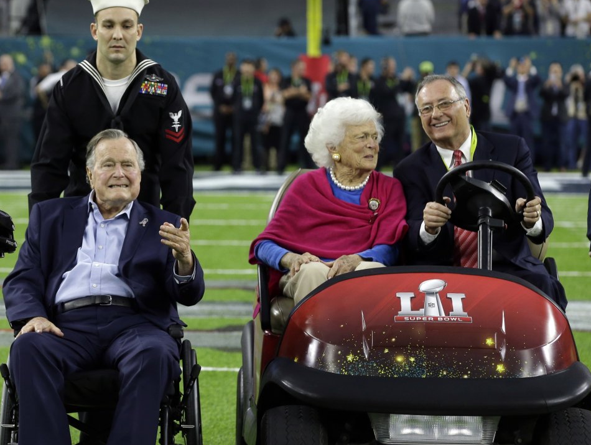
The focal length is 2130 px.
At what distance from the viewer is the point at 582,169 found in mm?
35572

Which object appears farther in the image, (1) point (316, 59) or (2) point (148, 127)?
(1) point (316, 59)

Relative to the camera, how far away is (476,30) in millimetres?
39910

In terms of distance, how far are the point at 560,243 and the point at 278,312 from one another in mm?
13398

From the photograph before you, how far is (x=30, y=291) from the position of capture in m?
7.66

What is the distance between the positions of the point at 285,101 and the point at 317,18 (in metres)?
2.09

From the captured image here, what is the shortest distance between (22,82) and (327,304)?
3064 centimetres

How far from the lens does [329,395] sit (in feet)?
20.6

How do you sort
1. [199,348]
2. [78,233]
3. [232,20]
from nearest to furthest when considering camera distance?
[78,233]
[199,348]
[232,20]

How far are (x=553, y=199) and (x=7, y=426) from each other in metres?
21.1

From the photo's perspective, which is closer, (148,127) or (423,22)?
(148,127)

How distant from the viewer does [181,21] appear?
4737cm

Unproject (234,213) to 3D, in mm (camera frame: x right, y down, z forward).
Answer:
(-714, -103, 25014)

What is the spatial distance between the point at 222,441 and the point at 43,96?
27.7 meters

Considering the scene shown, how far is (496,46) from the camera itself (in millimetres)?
37817

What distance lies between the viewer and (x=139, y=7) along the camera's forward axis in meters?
9.61

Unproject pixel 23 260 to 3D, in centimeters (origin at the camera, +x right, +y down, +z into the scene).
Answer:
(-100, 14, 785)

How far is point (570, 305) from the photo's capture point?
49.4 ft

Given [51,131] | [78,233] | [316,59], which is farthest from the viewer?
[316,59]

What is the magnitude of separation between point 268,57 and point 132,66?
29.1 m

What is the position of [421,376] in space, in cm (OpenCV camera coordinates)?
(38, 46, 638)

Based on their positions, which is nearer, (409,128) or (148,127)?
(148,127)

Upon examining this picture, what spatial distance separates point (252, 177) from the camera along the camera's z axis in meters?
34.9
